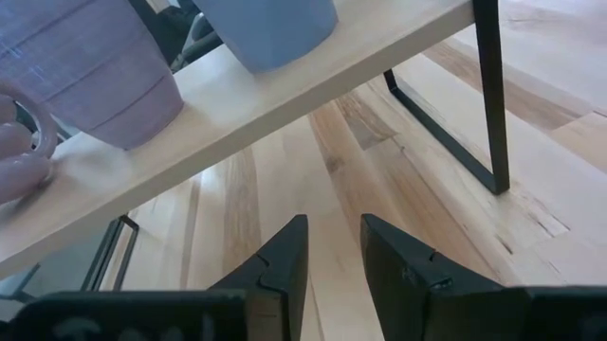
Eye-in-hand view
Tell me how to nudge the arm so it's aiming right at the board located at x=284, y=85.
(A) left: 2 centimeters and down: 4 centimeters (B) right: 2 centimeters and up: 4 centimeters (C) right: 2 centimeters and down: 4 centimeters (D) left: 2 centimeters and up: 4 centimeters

D

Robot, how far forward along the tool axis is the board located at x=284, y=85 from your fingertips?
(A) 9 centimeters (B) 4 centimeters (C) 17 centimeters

A

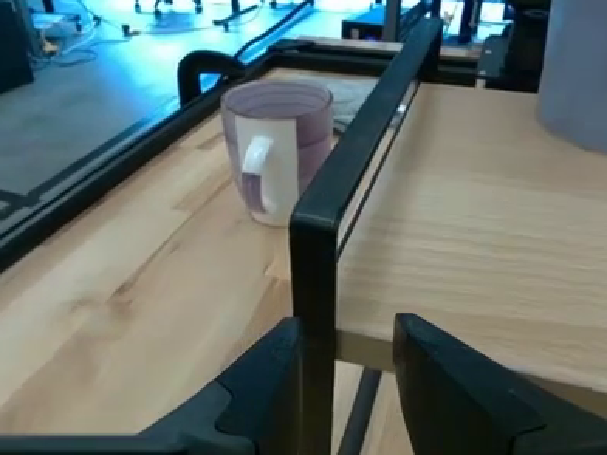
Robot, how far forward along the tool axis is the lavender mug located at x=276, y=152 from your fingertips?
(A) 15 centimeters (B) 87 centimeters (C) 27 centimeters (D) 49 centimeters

C

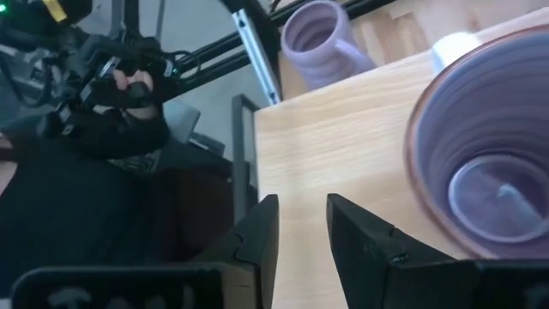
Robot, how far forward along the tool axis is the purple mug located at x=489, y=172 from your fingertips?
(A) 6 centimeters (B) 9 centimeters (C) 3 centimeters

A

